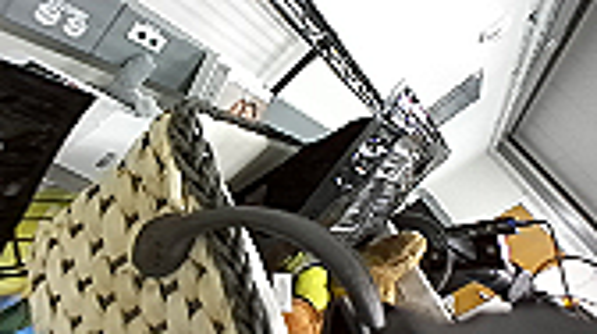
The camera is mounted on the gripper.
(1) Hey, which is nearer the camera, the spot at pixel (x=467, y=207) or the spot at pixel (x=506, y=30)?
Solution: Looks like the spot at pixel (x=506, y=30).
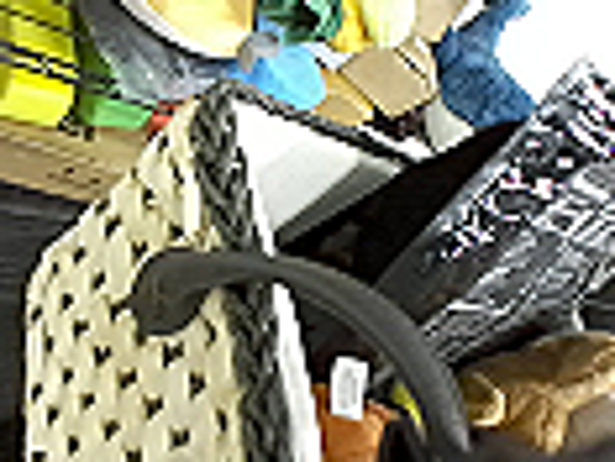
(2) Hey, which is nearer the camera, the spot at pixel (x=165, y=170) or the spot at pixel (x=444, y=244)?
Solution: Looks like the spot at pixel (x=165, y=170).
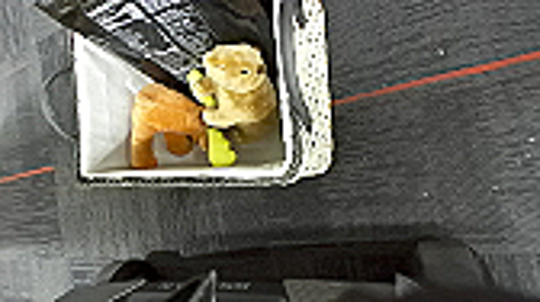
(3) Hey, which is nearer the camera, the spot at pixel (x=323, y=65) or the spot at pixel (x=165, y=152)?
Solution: Looks like the spot at pixel (x=323, y=65).
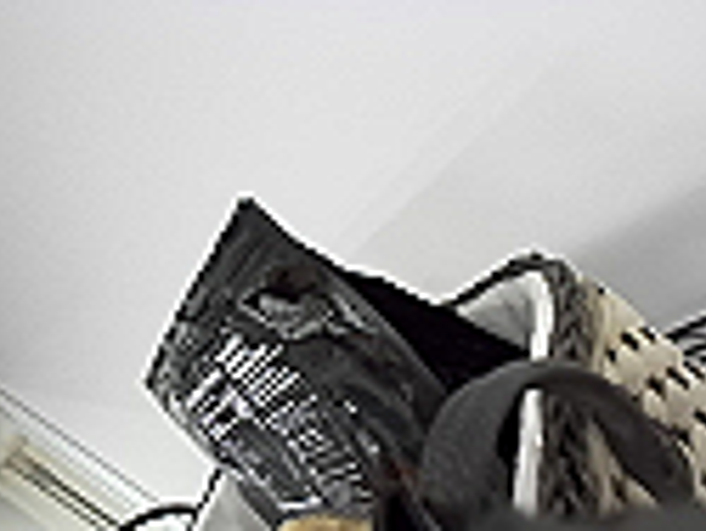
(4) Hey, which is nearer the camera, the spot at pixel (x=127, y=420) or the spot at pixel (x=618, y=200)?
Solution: Looks like the spot at pixel (x=618, y=200).
